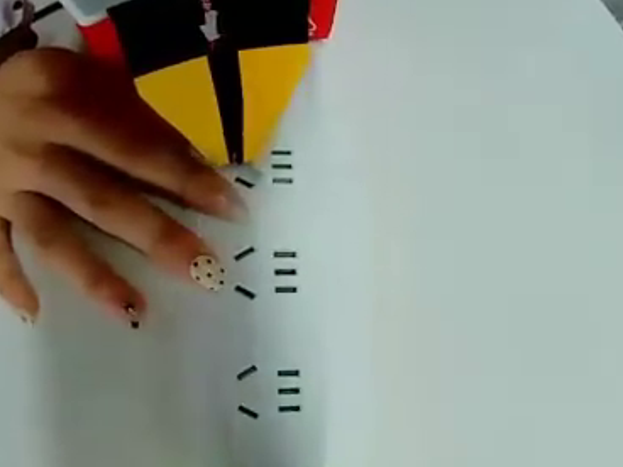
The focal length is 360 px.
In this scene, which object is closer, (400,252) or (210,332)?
(210,332)

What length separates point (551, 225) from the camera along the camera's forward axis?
6.30 inches

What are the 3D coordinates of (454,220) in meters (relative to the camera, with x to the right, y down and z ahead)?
(0.062, -0.008, 0.147)

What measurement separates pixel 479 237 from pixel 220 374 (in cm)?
12.2

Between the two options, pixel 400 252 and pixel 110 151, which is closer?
pixel 110 151

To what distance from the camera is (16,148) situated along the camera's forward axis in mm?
97

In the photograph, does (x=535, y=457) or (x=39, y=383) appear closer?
(x=39, y=383)

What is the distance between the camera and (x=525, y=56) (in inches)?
8.11

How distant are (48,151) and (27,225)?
2.9cm

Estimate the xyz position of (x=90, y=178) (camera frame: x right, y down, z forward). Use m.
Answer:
(-0.075, -0.023, 0.108)

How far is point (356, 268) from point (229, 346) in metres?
0.054

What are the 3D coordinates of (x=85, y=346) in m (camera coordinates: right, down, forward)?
(-0.082, 0.038, 0.107)

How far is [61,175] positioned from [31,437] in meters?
0.104

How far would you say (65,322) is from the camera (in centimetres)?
10.8

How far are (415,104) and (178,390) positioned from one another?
0.162 m

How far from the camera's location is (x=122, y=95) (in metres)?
0.116

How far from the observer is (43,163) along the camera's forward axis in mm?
101

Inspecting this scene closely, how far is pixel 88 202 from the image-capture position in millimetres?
106

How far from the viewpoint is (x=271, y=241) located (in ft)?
0.425

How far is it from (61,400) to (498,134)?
0.236 meters

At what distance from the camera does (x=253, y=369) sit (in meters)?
0.115
